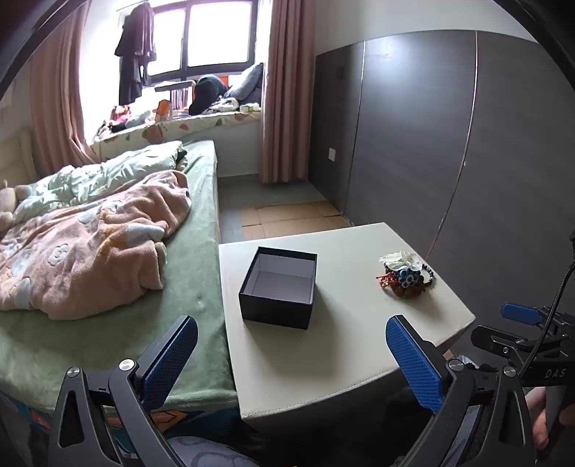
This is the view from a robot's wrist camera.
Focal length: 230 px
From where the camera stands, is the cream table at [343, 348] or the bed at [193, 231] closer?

Should be the cream table.

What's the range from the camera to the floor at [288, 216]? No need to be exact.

That's 1503 millimeters.

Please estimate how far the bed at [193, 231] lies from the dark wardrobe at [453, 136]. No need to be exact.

~907 millimeters

